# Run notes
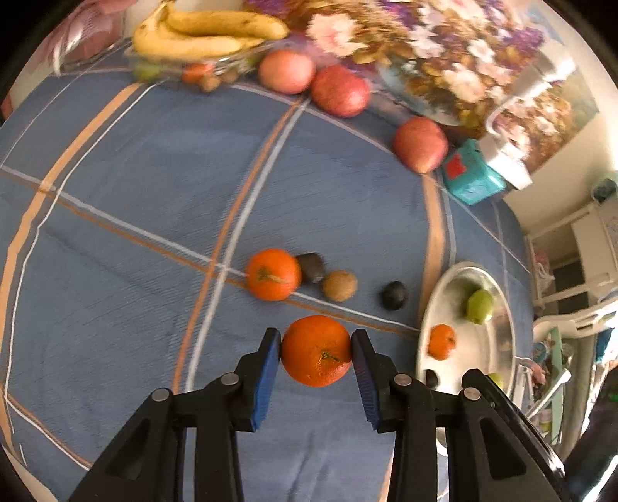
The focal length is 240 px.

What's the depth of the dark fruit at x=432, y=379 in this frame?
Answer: around 18.9 centimeters
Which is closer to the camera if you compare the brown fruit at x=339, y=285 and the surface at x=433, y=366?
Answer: the brown fruit at x=339, y=285
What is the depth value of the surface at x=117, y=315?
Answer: around 12.8 centimeters
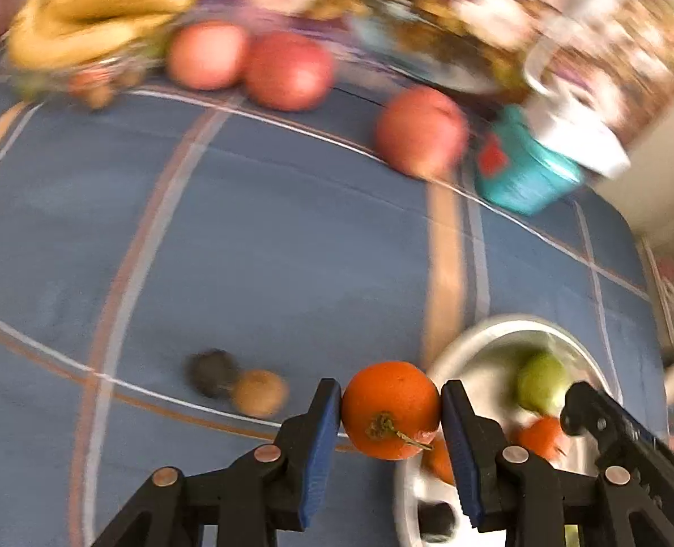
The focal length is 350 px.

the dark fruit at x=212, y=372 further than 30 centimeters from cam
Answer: no
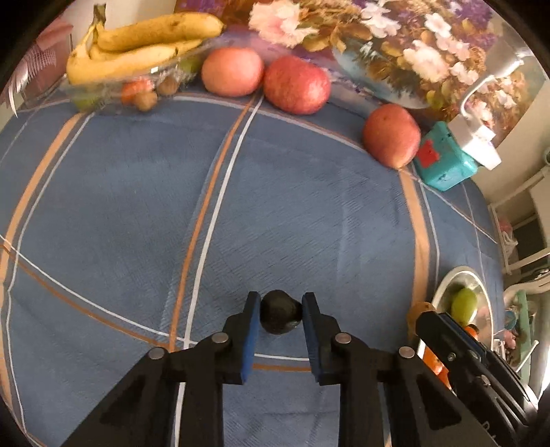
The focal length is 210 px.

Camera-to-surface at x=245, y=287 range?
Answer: around 13.9 centimeters
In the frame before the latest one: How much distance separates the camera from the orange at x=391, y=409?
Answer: around 10.3 centimeters
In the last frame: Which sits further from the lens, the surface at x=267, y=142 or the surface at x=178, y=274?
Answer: the surface at x=267, y=142
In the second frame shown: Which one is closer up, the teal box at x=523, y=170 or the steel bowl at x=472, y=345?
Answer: the steel bowl
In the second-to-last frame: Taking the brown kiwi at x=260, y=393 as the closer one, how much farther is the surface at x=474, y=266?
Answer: around 9.7 centimeters
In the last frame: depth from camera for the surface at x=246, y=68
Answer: around 16.8 centimeters
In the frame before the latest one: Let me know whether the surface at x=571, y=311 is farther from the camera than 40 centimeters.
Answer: no
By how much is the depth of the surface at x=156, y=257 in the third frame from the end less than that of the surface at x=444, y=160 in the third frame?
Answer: 6.0 centimeters
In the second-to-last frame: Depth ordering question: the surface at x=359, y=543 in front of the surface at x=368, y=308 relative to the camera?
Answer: yes
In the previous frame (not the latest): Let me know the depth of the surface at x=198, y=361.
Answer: around 16.8 centimeters
